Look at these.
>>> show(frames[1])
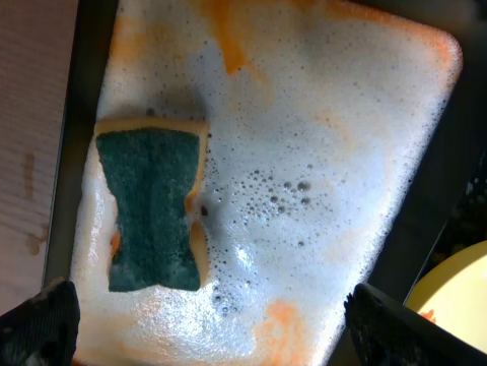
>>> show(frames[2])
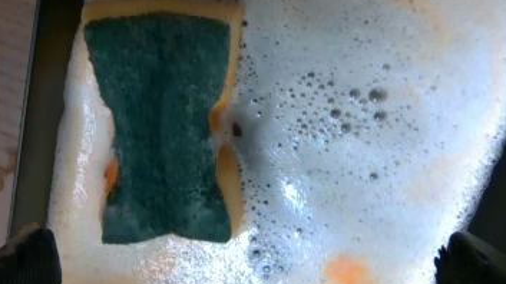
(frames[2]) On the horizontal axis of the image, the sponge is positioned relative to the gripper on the left.
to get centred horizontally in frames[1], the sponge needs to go right.
